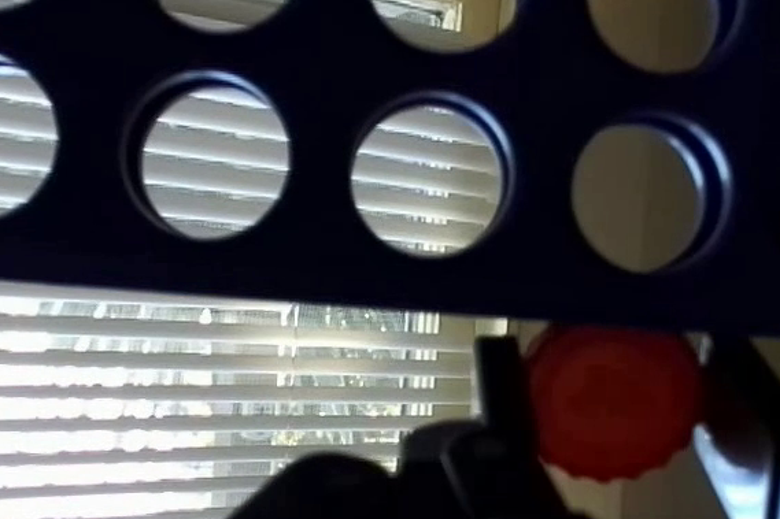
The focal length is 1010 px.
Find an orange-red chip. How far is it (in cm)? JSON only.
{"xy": [613, 404], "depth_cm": 15.4}
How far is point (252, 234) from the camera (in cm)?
15.2
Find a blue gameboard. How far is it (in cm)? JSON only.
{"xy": [329, 65], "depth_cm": 15.2}
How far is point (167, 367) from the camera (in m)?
0.677
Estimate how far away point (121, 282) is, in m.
0.150
